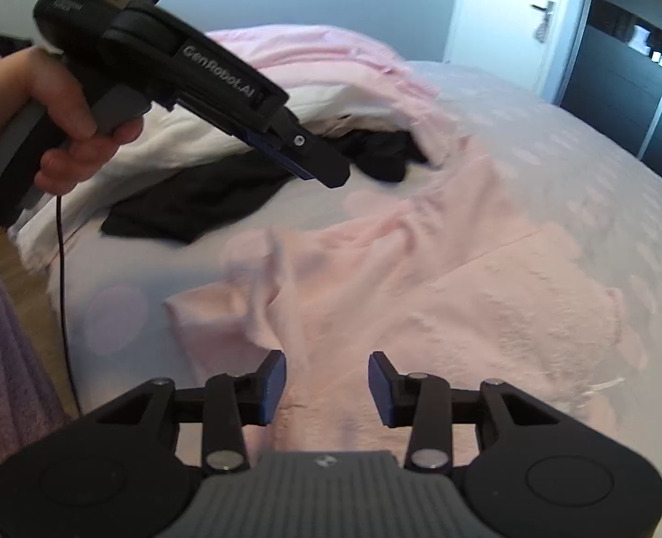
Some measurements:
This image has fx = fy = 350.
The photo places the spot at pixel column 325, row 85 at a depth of 39.5 centimeters.
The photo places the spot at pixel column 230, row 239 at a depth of 33.8 centimeters.
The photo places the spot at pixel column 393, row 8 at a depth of 173.5 centimeters.
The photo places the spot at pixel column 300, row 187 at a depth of 41.2 centimeters.
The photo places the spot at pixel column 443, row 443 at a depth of 6.1 centimeters.
